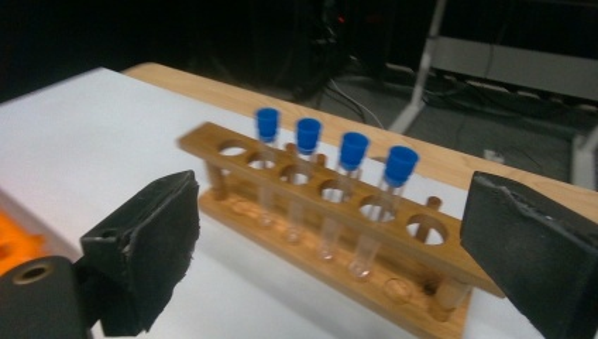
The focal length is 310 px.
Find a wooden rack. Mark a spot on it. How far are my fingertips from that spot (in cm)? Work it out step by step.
Where the fingertips would meet: pixel (322, 186), depth: about 11.2 cm
Wooden rack: pixel (413, 290), depth: about 22.3 cm
Ahead = object depth - fingertip depth = 22.3 - 11.2 = 11.1 cm
Right of the fingertips: about 7.5 cm
Down from the fingertips: about 8.2 cm
Distance = sqrt(ahead^2 + right^2 + down^2) = sqrt(11.1^2 + 7.5^2 + 8.2^2) = 15.7 cm
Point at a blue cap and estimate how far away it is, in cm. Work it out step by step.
Location: (354, 146)
Edge pixels: (345, 169), (358, 133)
Span in pixels = sqrt((358 - 345)^2 + (169 - 133)^2) = 38 px
Actual span: about 2.2 cm
Depth = focal length * actual span / span in pixels = 310 * 2.2 / 38 = 17.9 cm
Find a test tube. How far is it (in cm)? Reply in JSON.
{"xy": [404, 158], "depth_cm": 16.3}
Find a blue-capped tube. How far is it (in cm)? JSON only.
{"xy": [267, 115], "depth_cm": 19.8}
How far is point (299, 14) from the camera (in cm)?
141.9
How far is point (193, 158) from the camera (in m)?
0.367
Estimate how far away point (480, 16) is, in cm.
149.7
